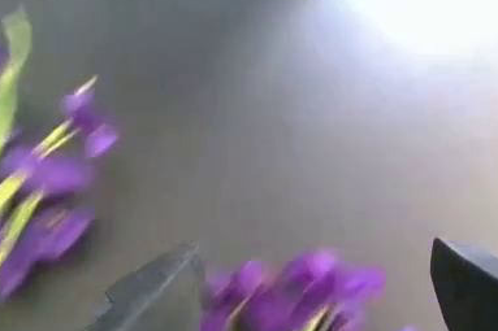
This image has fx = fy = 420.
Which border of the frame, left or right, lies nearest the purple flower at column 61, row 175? Left.
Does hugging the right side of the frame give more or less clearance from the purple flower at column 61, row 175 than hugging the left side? More.
